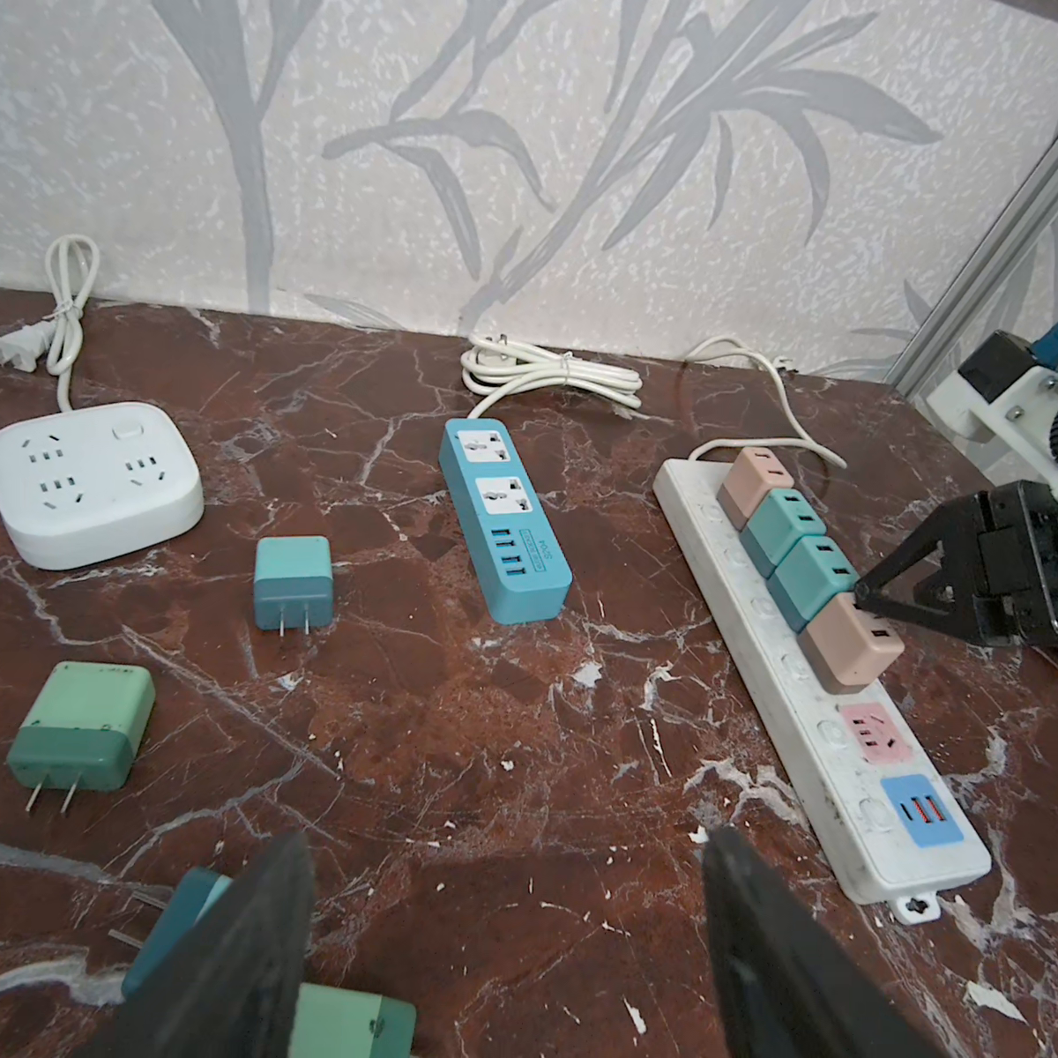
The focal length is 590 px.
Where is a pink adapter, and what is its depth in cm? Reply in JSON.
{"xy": [851, 646], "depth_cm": 34.6}
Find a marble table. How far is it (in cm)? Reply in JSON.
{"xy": [489, 733], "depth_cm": 32.5}
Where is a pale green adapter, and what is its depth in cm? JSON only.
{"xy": [354, 1021], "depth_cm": 21.0}
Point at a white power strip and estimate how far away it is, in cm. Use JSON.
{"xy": [888, 871], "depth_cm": 29.3}
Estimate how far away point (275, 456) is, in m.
0.429
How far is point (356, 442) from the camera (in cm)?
46.1
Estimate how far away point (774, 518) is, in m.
0.409
